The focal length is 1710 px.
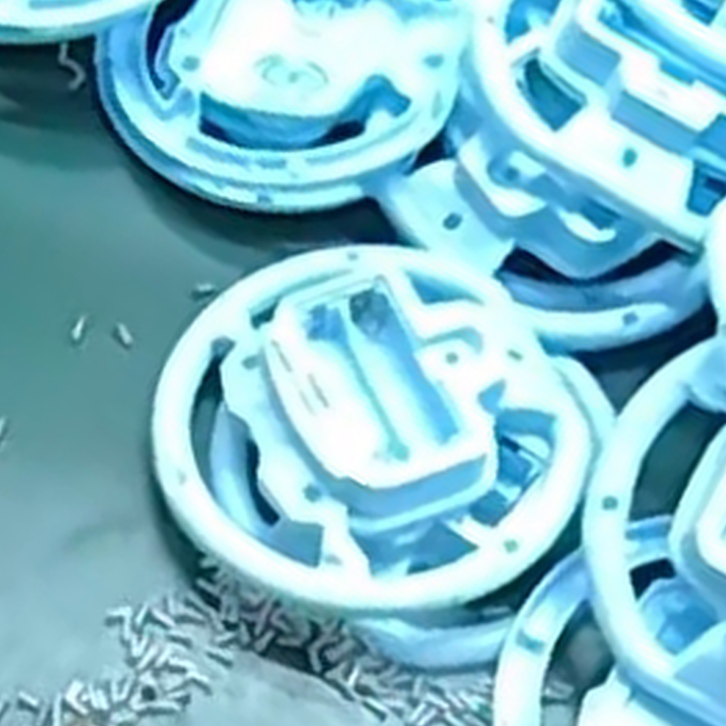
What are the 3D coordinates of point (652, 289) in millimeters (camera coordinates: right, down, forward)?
(76, -19, 463)

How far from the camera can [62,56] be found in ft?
1.594

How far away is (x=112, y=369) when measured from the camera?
439 mm

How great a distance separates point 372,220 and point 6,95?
0.362 feet

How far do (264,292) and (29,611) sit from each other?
0.100m

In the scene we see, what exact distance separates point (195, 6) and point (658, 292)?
0.490 feet

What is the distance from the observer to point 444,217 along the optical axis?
17.94 inches

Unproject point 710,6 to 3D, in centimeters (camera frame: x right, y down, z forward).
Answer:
(8.8, -9.1, 45.6)

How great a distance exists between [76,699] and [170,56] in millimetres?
181

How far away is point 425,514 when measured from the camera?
403 millimetres

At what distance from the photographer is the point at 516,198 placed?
44.7 cm

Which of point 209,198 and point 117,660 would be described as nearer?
point 117,660

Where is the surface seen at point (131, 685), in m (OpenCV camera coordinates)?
(-0.054, 0.075, 0.392)

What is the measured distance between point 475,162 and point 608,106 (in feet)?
0.116

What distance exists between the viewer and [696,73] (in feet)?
1.474

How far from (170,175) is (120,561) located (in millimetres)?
118

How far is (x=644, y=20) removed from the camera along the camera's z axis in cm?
45.7

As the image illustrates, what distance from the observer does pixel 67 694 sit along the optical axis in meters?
0.389

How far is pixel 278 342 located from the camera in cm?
41.5
